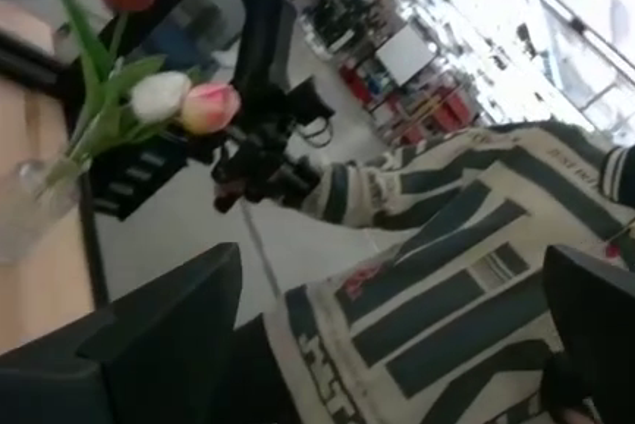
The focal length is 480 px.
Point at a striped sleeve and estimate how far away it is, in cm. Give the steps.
Position in the image: (387, 192)
Endpoints: (410, 145), (429, 219)
Apparent span = √((429 - 410)² + (219 - 145)²) = 76 px
Real span ≈ 13.0 cm
Distance from the camera = focal length × real span / apparent span = 480 × 13.0 / 76 = 82.1 cm
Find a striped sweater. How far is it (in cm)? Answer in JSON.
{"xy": [414, 341], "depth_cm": 65.3}
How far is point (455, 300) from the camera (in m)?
0.66
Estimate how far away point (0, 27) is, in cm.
63.6
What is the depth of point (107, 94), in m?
0.37
